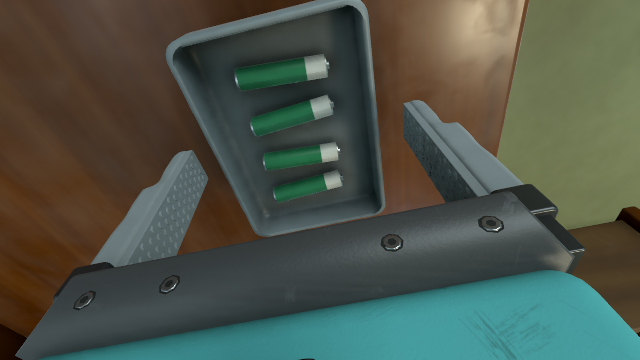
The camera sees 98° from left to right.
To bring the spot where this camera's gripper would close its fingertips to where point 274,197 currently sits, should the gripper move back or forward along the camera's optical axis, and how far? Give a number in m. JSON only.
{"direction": "forward", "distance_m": 0.023}

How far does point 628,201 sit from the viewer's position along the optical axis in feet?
4.291

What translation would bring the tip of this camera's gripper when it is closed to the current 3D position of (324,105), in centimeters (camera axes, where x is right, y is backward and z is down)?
(1.3, 1.0, -1.8)

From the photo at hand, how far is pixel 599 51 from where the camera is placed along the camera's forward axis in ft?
2.896

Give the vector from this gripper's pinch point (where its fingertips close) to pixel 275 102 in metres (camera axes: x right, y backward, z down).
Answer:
(-0.013, 0.002, -0.021)

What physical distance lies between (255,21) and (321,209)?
0.385ft

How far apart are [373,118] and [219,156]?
81mm

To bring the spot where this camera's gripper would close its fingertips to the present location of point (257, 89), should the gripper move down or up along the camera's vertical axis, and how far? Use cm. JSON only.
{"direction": "up", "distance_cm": 2.7}

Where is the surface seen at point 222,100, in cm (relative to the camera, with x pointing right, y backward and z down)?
(-5.1, -14.7, -4.2)

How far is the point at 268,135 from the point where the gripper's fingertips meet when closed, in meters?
0.021

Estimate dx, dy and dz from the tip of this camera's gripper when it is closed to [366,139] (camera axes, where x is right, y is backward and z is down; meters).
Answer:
(0.038, -0.014, -0.004)

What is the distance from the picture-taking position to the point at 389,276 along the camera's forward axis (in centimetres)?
5.4

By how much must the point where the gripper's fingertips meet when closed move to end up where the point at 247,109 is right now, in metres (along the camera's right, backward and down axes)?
(-0.028, 0.001, -0.018)

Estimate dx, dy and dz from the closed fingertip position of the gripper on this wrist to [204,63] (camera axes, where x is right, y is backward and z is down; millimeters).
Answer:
(-45, 16, -36)

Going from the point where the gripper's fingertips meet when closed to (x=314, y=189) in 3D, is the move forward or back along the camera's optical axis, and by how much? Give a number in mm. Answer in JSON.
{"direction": "forward", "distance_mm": 21}

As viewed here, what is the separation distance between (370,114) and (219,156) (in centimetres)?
8.0

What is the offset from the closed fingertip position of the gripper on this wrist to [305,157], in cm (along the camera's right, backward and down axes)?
(0.3, -0.7, 0.7)

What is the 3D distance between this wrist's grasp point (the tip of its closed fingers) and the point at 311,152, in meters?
0.010

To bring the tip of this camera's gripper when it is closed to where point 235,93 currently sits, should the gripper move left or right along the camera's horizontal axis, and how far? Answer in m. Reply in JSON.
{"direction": "left", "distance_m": 0.033}

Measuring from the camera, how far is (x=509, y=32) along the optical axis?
0.566ft
